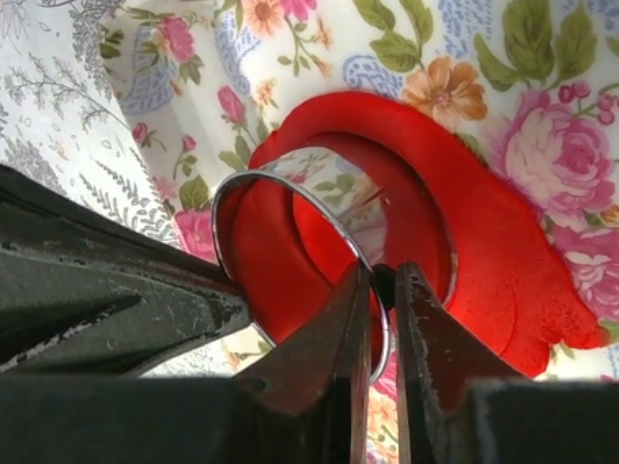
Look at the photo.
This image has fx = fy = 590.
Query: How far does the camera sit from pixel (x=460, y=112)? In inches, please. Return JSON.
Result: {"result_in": 5.6}
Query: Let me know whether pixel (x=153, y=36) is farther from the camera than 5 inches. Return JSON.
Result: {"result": true}
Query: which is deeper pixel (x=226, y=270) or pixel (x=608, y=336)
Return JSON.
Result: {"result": "pixel (x=226, y=270)"}
